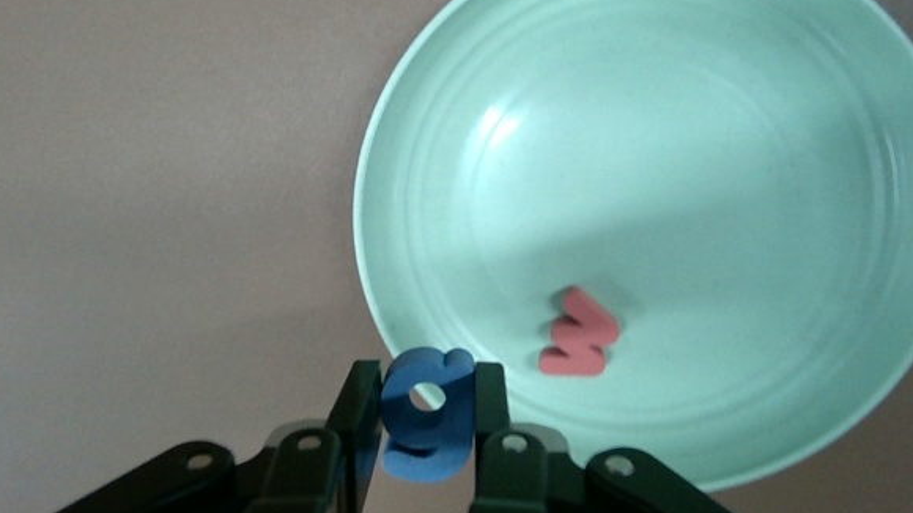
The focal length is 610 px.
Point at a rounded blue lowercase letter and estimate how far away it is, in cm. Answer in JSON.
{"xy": [425, 416], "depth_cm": 14.7}
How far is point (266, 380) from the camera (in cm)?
26.5
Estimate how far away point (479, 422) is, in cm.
12.9
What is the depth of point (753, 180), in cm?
21.8
